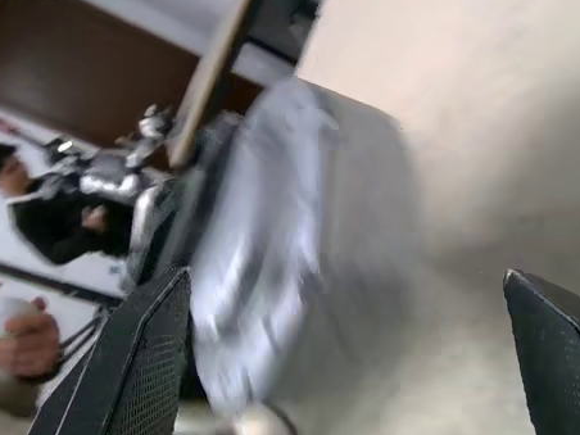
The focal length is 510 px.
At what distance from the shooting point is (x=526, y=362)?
94mm

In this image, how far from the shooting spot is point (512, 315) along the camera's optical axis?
0.340 ft

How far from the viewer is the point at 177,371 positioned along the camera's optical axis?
0.299ft

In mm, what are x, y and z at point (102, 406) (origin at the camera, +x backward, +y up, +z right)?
(-65, -24, -24)

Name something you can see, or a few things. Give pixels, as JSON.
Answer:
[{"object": "person", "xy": [53, 212]}]

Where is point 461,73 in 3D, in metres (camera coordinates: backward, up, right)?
(-0.264, 0.076, 0.090)

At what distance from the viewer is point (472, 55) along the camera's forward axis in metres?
0.260

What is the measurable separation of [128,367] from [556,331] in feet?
0.221

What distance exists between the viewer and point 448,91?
268 mm

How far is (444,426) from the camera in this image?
196mm

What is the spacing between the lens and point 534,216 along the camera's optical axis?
19.0 cm

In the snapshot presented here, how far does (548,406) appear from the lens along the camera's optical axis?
0.083 meters

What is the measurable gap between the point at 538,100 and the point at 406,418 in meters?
0.144
